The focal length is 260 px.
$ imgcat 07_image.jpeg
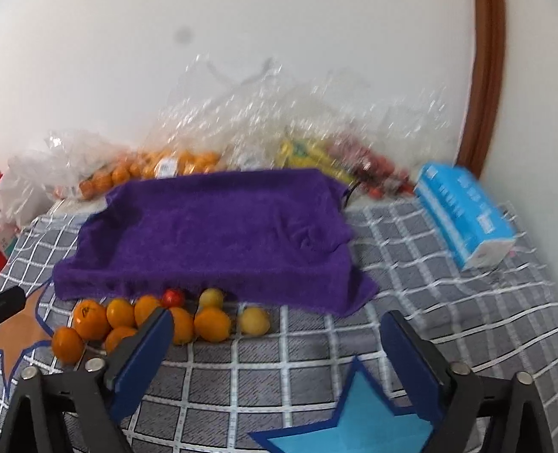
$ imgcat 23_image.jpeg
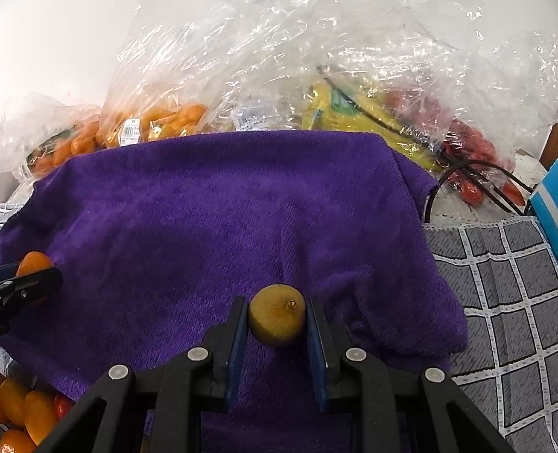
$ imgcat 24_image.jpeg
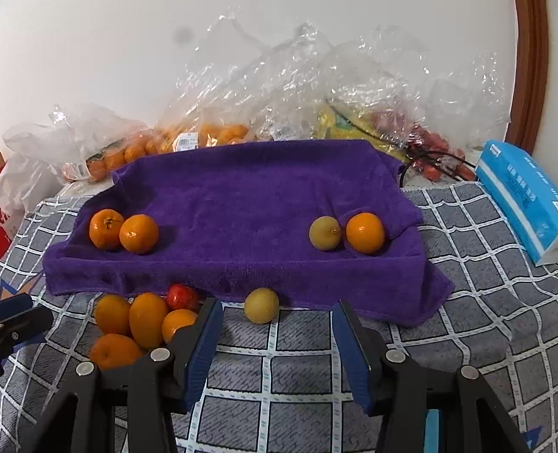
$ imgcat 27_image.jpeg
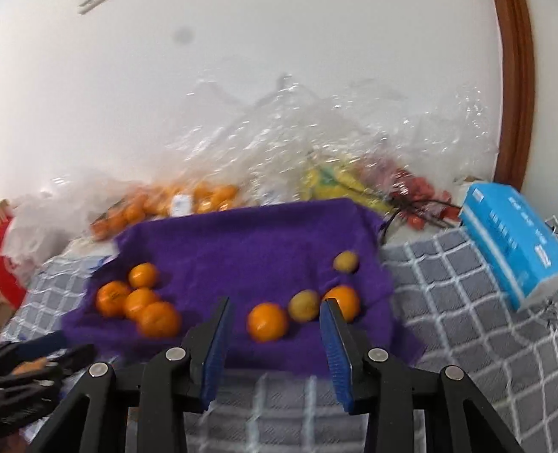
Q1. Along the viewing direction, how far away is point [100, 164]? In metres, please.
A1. 0.490 m

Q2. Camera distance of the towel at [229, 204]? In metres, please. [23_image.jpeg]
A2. 0.194 m

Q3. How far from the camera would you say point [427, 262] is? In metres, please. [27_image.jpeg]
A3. 0.267 m

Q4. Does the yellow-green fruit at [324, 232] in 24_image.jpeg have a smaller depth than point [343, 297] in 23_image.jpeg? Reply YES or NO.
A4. NO

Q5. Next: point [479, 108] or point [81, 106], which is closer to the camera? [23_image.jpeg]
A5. Point [479, 108]

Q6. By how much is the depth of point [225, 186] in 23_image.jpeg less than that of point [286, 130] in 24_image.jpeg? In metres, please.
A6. 0.139 m

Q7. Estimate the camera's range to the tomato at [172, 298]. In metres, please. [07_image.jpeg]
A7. 0.236 m

